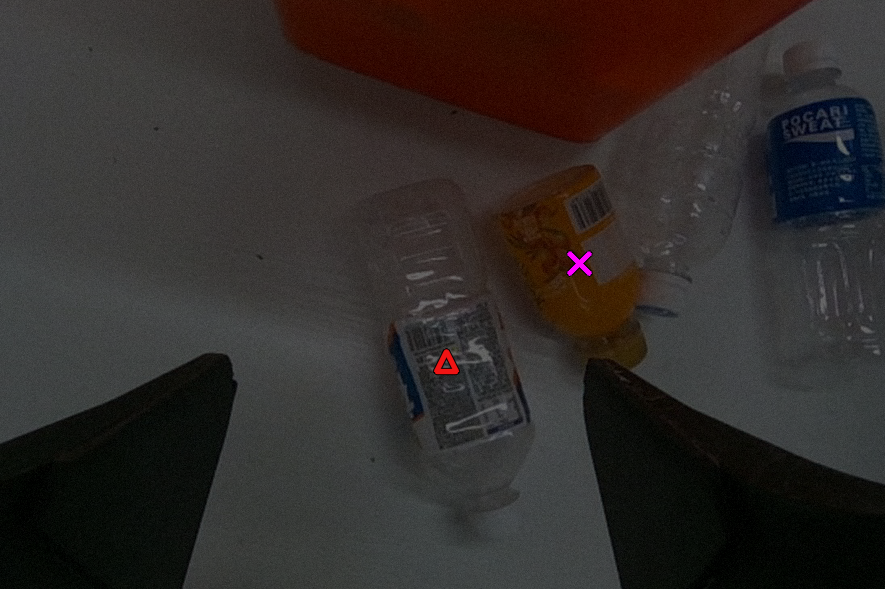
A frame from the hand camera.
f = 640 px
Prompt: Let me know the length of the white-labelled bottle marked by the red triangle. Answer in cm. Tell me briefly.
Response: About 18.8 cm, I think.

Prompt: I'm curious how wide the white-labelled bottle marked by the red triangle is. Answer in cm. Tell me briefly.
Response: Approximately 6.1 cm.

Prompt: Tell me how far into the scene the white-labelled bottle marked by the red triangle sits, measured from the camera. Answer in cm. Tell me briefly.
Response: About 32.5 cm from the camera.

